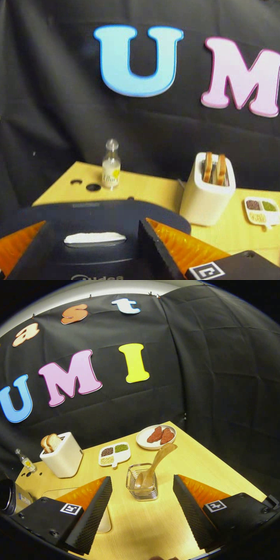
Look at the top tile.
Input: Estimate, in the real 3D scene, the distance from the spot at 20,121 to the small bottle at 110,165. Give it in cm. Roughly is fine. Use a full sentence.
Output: A straight line from the spot at 20,121 to the small bottle at 110,165 would be 50 cm long.
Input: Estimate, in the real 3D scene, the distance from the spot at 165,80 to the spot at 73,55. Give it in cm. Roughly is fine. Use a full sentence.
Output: A straight line from the spot at 165,80 to the spot at 73,55 would be 38 cm long.
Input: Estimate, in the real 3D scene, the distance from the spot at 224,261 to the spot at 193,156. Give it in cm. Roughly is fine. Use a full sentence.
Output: A straight line from the spot at 224,261 to the spot at 193,156 would be 71 cm long.
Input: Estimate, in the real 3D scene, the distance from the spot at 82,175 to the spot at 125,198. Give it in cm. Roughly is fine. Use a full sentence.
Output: A straight line from the spot at 82,175 to the spot at 125,198 would be 22 cm long.
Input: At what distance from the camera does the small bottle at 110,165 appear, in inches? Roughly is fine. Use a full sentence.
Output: The depth of the small bottle at 110,165 is 25 in.
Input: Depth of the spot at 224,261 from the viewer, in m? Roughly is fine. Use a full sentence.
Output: The distance from the camera to the spot at 224,261 is 0.08 m.
